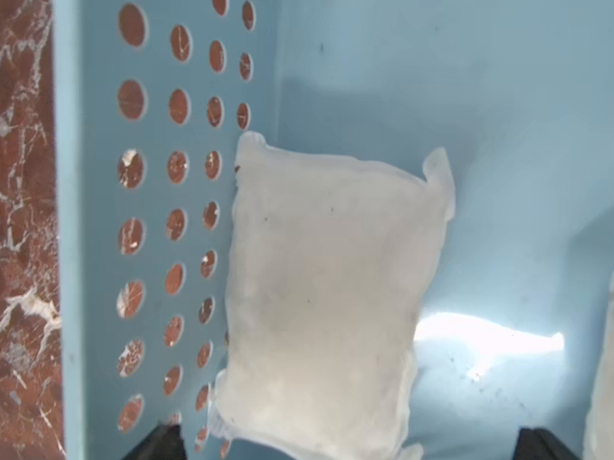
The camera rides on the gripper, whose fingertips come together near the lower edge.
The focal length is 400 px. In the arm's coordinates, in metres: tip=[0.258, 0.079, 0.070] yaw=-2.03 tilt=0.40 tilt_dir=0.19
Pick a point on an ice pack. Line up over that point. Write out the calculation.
Ice pack: at (327, 300)
Where the gripper would land: (377, 368)
Offset right in the image ≈ -0.016 m
Offset up in the image ≈ 0.020 m
Image right, in the arm's axes = (cos(yaw), sin(yaw)) = (cos(-2.03), sin(-2.03)) = (-0.443, -0.896)
Image up, in the arm's axes = (-sin(yaw), cos(yaw)) = (0.896, -0.443)
Move = offset right × image right + offset up × image up = -0.016 × (-0.443, -0.896) + 0.020 × (0.896, -0.443) = (0.025, 0.005) m
Goal = tip + move = (0.258, 0.079) + (0.025, 0.005) = (0.283, 0.084) m
Distance to move = √(0.025² + 0.005²) = 0.025 m
Lined up already (within 0.02 m)? 0.025 ≥ 0.02, so no
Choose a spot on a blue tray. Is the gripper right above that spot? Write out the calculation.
Blue tray: at (592, 10)
Where the gripper would land: (377, 368)
Offset right in the image ≈ 0.062 m
Offset up in the image ≈ 0.107 m
Image right, in the arm's axes = (cos(yaw), sin(yaw)) = (cos(-2.03), sin(-2.03)) = (-0.443, -0.896)
Image up, in the arm's axes = (-sin(yaw), cos(yaw)) = (0.896, -0.443)
Move = offset right × image right + offset up × image up = 0.062 × (-0.443, -0.896) + 0.107 × (0.896, -0.443) = (0.068, -0.103) m
Goal = tip + move = (0.258, 0.079) + (0.068, -0.103) = (0.326, -0.024) m
Distance to move = √(0.068² + (-0.103)²) = 0.123 m
Lined up (within 0.02 m)? 0.123 ≥ 0.02, so no
